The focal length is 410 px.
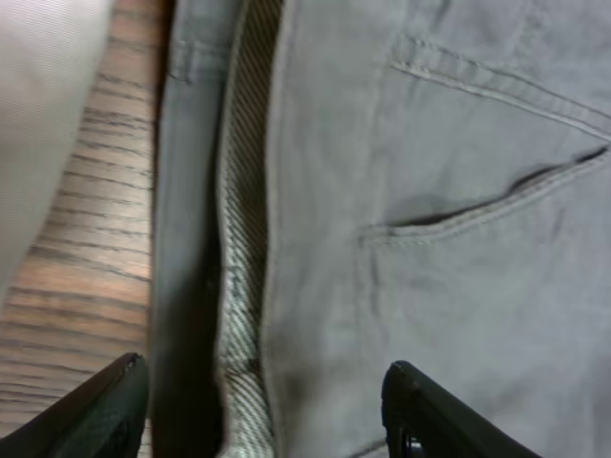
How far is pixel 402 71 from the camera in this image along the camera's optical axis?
0.16 m

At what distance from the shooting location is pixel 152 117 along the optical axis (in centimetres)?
13.3

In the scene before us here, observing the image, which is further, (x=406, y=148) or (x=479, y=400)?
(x=479, y=400)

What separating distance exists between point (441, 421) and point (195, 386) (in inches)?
3.86

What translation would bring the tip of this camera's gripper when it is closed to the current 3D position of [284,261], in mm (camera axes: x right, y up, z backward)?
(2, 23, -42)

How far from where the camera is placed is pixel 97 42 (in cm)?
9.7

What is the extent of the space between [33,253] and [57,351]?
3.2 centimetres

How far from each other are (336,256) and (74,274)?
0.09 m

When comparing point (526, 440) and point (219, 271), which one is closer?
point (219, 271)

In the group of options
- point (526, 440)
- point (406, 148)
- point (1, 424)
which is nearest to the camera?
point (1, 424)

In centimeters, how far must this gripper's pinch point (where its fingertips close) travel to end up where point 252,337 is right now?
4.2

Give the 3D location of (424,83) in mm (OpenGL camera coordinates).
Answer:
(46, 57, -166)

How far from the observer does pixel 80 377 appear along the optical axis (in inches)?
5.03

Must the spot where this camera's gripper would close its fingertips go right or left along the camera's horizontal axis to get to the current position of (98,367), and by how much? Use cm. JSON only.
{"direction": "left", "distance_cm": 5.9}

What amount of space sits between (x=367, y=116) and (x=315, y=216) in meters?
0.04

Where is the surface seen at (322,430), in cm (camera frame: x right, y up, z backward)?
(0.6, -7.2, -14.8)

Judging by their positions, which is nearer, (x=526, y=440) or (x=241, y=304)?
(x=241, y=304)

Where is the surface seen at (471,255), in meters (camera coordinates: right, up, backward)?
(0.074, -0.012, -0.194)

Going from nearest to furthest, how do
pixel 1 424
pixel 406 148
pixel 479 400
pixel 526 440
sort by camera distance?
pixel 1 424 → pixel 406 148 → pixel 479 400 → pixel 526 440

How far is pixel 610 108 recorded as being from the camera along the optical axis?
0.22 meters

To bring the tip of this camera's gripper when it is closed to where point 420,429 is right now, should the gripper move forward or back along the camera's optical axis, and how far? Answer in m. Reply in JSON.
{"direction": "back", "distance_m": 0.017}

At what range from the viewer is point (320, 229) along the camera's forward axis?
14.5 cm

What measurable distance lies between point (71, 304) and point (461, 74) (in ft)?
0.56

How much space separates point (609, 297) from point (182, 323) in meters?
0.25

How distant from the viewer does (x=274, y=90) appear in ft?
0.41

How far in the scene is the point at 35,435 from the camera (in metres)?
0.06

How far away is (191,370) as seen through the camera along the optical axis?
0.465 ft
